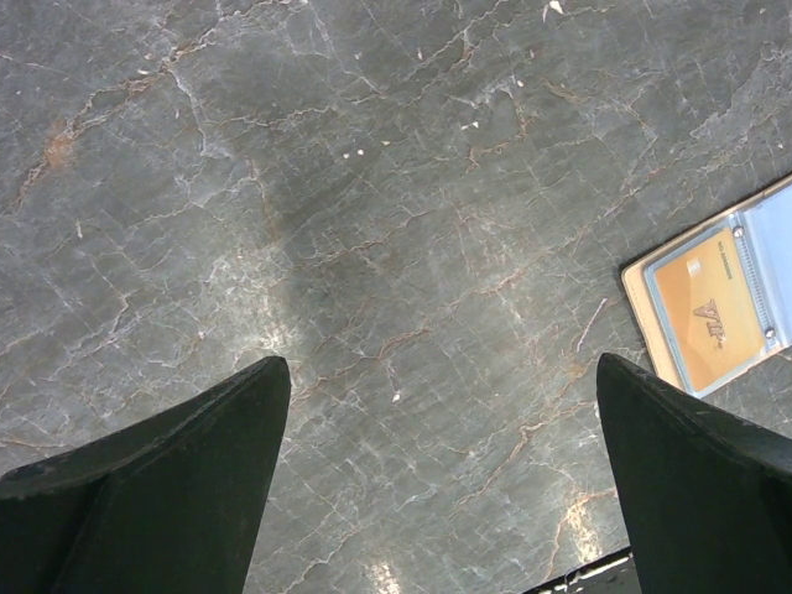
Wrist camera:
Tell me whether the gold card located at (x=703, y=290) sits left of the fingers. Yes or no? No.
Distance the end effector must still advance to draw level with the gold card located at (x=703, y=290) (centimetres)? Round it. 12 centimetres more.
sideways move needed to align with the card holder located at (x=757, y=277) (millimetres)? From here, 191 millimetres to the right.
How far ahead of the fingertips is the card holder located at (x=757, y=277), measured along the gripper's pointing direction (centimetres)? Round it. Estimated 13 centimetres.
